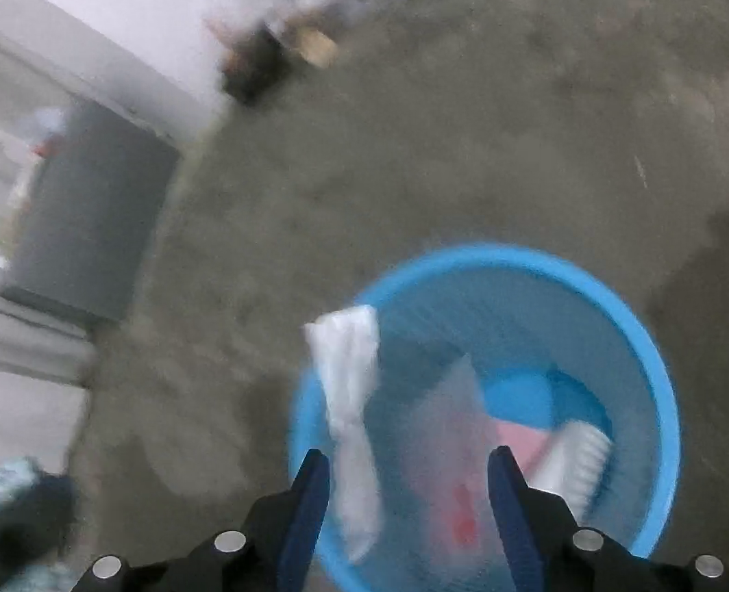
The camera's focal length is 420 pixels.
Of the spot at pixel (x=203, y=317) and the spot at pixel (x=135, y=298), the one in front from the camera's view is the spot at pixel (x=203, y=317).
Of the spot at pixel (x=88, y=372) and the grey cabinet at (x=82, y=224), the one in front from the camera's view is the grey cabinet at (x=82, y=224).
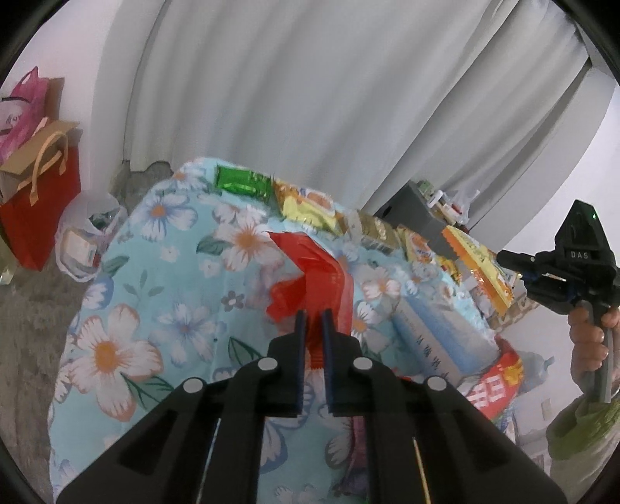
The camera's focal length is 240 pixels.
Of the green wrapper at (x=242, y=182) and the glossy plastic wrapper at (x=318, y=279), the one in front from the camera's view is the glossy plastic wrapper.
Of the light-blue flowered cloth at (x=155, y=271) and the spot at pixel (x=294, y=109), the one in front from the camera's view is the light-blue flowered cloth at (x=155, y=271).
